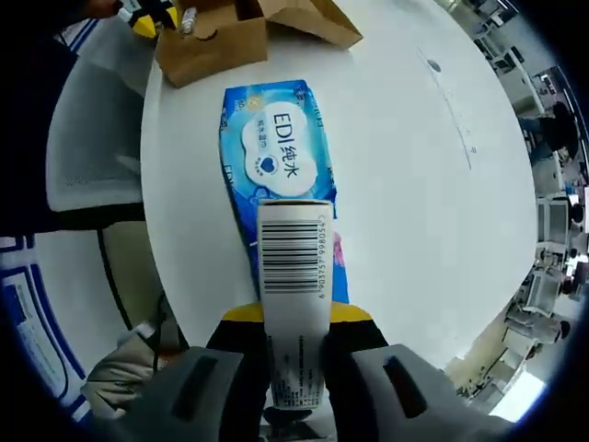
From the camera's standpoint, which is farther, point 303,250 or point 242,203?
point 242,203

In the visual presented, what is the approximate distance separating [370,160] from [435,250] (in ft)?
0.58

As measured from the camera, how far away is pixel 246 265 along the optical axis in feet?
0.75

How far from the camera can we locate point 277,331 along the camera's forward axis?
7.2 centimetres

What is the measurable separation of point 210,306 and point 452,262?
39.2 cm

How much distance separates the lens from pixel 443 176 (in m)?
0.25

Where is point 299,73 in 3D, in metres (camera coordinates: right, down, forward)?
(0.007, -0.216, 0.231)

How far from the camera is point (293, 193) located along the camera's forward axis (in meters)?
0.20

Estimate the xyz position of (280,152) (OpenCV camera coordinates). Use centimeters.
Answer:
(-1.6, -6.9, 19.6)

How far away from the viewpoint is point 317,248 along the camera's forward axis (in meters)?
0.07

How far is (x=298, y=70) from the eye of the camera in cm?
23.1

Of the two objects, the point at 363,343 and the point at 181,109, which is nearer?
the point at 363,343

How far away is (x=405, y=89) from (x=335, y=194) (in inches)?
9.99

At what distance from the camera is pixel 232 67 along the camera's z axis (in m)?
0.22

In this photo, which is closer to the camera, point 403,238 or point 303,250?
point 303,250

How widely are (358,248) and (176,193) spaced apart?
0.25 m

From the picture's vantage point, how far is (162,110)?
21.9cm
